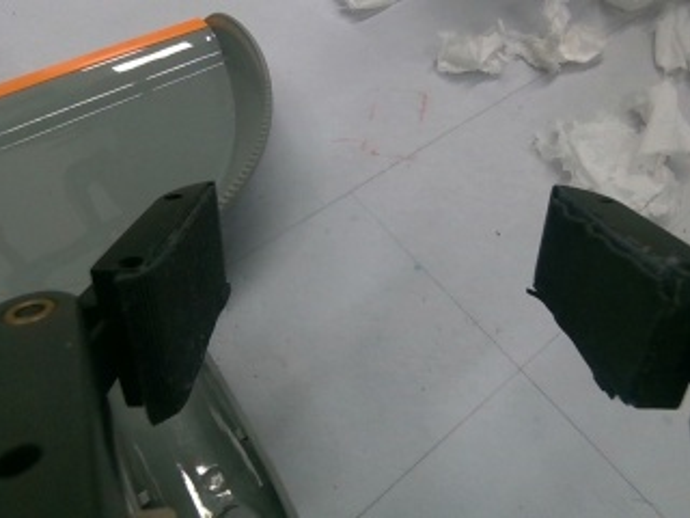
Query: i need the depth for the dustpan @ [59, 162]
Use a full sentence.
Result: Seen from the camera, the dustpan @ [59, 162] lies at a depth of 7.7 in.
Query: Please give distance of point [384, 424] from the dustpan @ [59, 162]. Use a full sentence.
Result: A straight line from point [384, 424] to the dustpan @ [59, 162] would be 6.6 in long.
Query: Is point [242, 50] less than 10 in out from the lens? Return a boolean.
Result: True
Query: Which has the larger depth value, point [499, 162] or point [7, 29]? Use a full sentence.
Result: Of the pair point [499, 162] and point [7, 29], the one farther out is point [7, 29].
